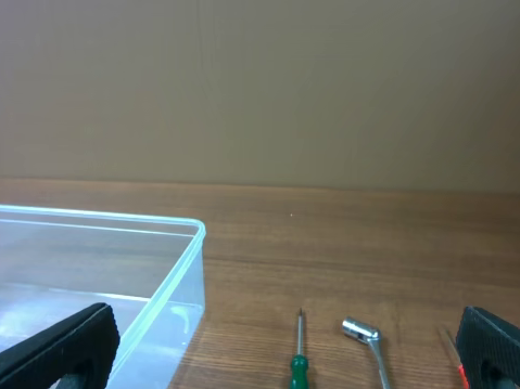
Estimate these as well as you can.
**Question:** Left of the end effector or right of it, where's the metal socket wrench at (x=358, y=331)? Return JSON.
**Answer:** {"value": "right"}

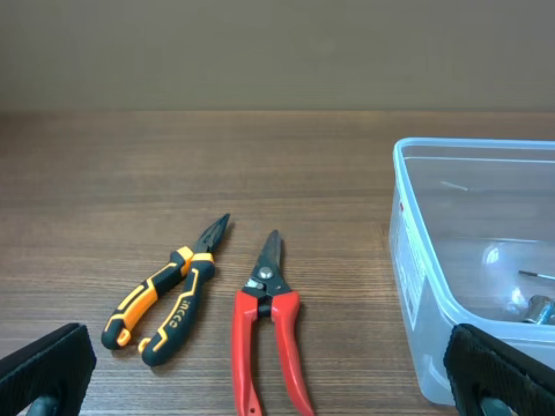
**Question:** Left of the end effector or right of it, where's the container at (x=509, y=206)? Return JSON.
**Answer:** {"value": "right"}

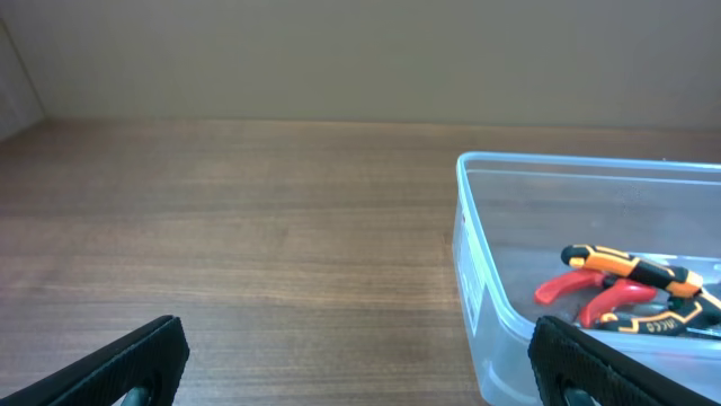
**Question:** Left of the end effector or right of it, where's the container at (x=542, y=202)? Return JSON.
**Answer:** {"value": "right"}

